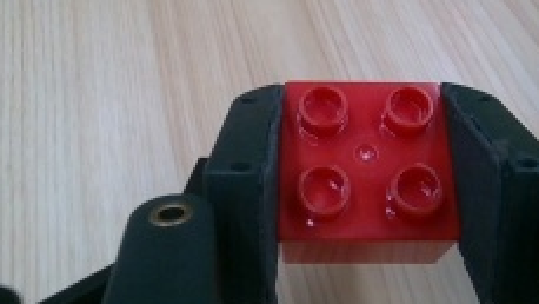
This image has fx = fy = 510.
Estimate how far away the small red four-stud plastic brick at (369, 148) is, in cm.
9.5
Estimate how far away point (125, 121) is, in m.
0.152
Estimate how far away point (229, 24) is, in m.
0.174
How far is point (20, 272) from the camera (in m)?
0.128
